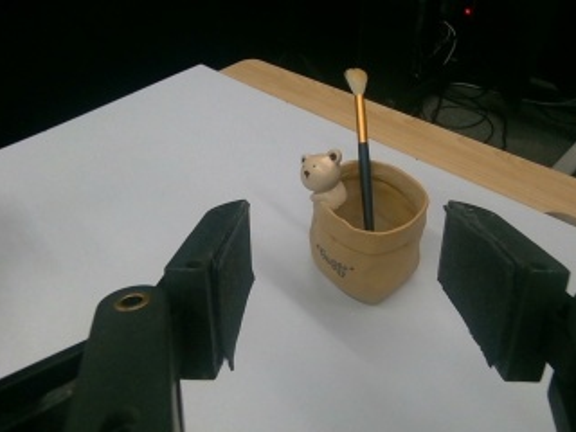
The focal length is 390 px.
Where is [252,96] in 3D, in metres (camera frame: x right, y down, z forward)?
(-0.047, -0.165, 0.544)

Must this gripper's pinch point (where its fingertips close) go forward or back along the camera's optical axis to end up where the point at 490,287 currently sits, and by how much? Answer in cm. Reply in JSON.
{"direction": "back", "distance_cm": 3.2}

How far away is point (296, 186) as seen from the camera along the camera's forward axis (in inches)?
15.59

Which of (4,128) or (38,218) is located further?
(4,128)

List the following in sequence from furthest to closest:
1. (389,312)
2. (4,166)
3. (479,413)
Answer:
(4,166)
(389,312)
(479,413)

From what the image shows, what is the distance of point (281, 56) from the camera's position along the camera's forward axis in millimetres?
1486

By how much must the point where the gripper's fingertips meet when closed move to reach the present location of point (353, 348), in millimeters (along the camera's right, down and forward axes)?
(29, 82, 153)

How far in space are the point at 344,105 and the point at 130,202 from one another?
0.308m

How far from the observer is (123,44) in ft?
2.897

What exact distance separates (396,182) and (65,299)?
27.7 cm

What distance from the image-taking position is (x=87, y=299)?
322mm

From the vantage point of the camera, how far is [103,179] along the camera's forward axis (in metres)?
0.440

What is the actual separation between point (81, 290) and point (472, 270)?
325 millimetres

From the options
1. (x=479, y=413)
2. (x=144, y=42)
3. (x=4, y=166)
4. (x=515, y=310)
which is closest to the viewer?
(x=515, y=310)

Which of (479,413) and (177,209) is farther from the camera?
(177,209)

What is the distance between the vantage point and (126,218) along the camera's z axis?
1.275 ft

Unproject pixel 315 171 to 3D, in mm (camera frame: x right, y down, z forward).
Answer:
(18, -28, 248)

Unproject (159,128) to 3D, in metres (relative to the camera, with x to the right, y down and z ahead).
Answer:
(-0.162, -0.110, 0.505)

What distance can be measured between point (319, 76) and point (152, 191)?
1.347 meters

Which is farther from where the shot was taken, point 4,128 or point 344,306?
point 4,128

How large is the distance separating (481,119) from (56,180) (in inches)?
67.28

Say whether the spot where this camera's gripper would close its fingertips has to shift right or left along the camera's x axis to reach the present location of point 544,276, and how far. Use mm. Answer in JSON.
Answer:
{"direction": "right", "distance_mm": 31}

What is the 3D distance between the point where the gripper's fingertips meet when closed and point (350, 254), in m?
0.147

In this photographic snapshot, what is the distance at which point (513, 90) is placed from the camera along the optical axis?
1543 mm

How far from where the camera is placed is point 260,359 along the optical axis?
267 mm

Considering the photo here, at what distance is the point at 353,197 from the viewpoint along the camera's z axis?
0.300 meters

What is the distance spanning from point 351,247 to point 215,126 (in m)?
0.308
